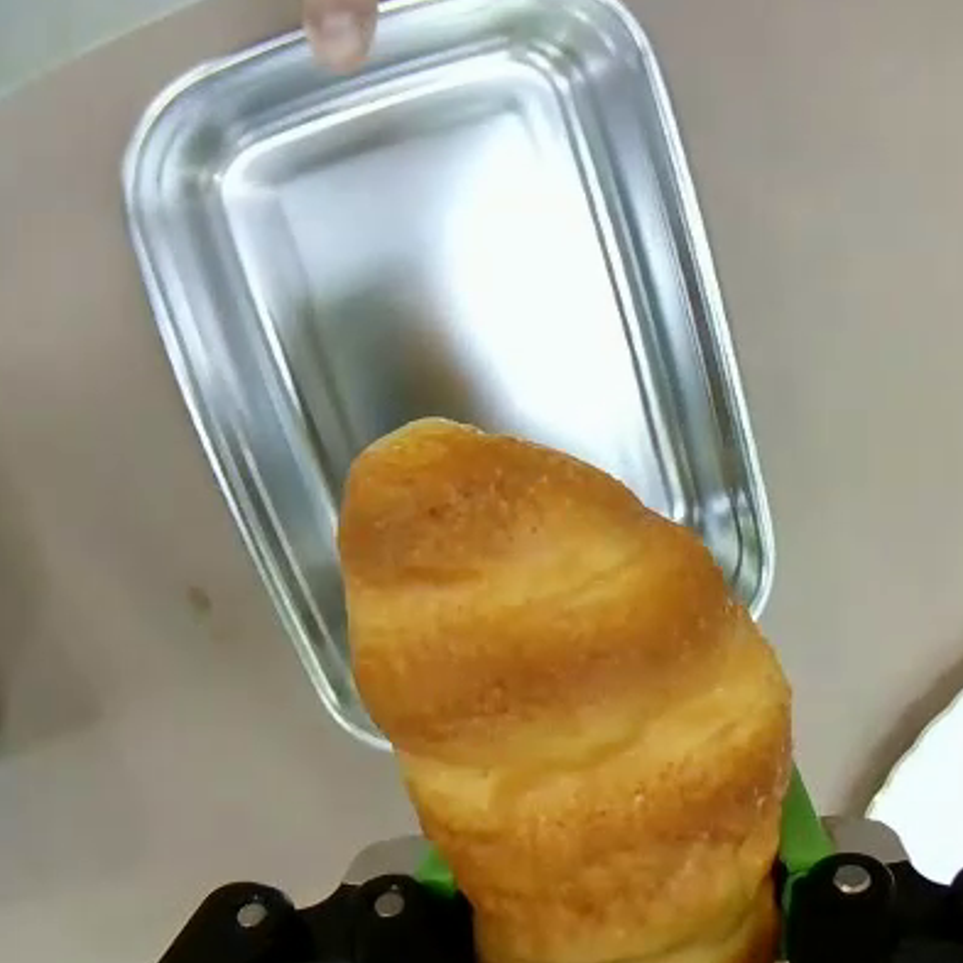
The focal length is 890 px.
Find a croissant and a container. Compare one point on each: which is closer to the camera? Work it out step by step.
Croissant: at (574, 751), depth ≈ 10.0 cm
Container: at (442, 258), depth ≈ 24.5 cm
Comparison: 10.0 < 24.5
Answer: croissant
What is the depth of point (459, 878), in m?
0.108
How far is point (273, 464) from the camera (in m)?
0.244
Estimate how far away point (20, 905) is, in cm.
30.1
